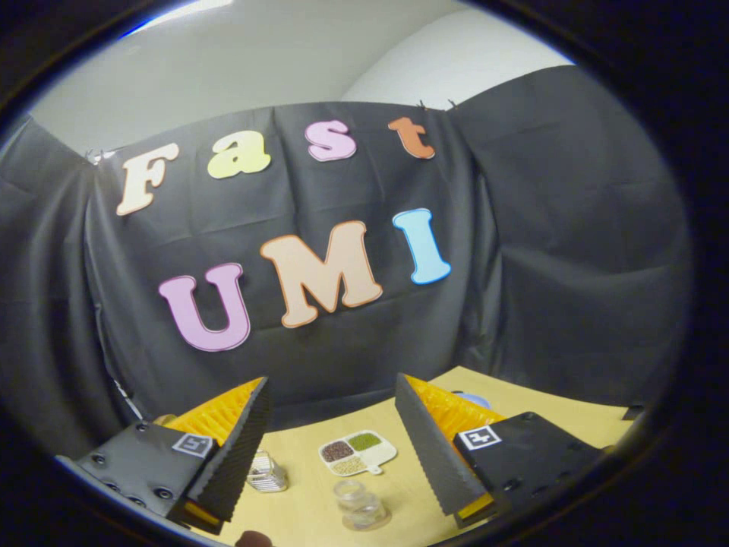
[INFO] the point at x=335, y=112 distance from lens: 86.7 cm
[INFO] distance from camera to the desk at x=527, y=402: 46.2 cm
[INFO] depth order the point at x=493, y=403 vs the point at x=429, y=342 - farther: the point at x=429, y=342
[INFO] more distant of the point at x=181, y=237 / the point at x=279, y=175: the point at x=279, y=175
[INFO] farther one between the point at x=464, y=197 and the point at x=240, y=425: the point at x=464, y=197
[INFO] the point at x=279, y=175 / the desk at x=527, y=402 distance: 108.2 cm
